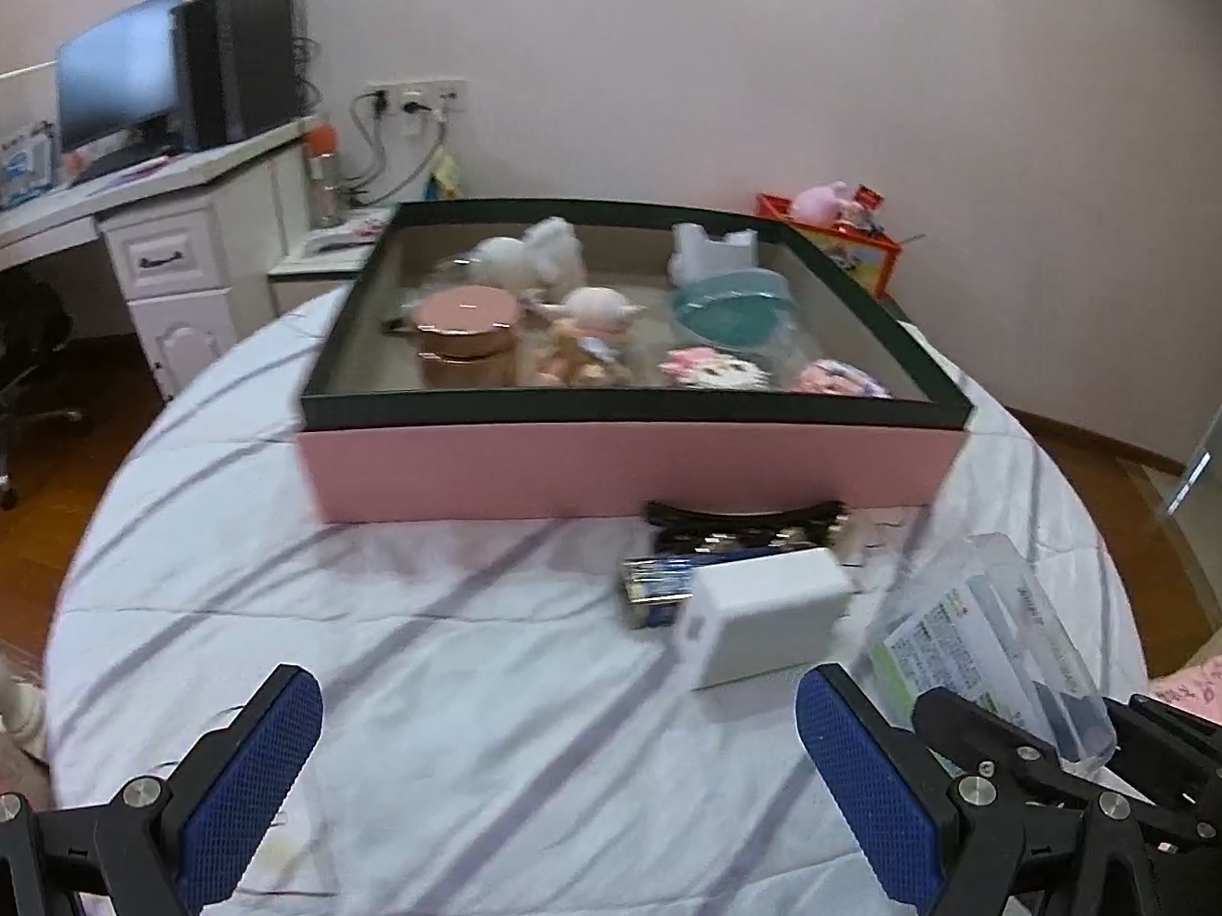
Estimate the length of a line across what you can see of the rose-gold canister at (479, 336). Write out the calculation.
Physical size ~ 4.1 cm
Edge pixels: (417, 338), (517, 335)
Size in pixels = sqrt((517 - 417)**2 + (338 - 335)**2) = 100 px
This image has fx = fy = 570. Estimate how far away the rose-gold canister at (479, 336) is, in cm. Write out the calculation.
Depth = focal length * physical size / size in pixels = 570 * 4.1 / 100 = 23.4 cm
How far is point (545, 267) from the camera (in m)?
0.308
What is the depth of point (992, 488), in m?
0.249
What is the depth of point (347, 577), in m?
0.197
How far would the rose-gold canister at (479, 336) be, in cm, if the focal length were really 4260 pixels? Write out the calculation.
Depth = focal length * physical size / size in pixels = 4260 * 4.1 / 100 = 174.7 cm
